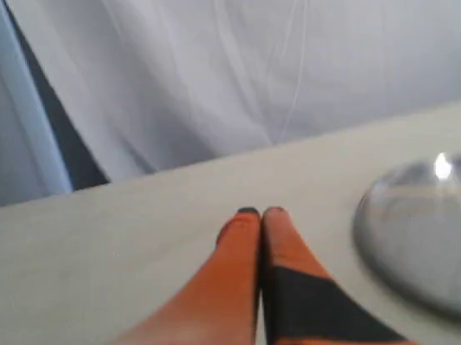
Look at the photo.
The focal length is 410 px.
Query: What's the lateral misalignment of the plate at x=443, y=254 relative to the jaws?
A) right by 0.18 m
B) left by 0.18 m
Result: A
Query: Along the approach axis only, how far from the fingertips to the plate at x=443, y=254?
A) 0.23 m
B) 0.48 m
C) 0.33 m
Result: A
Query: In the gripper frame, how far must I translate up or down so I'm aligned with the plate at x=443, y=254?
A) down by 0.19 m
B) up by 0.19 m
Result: A
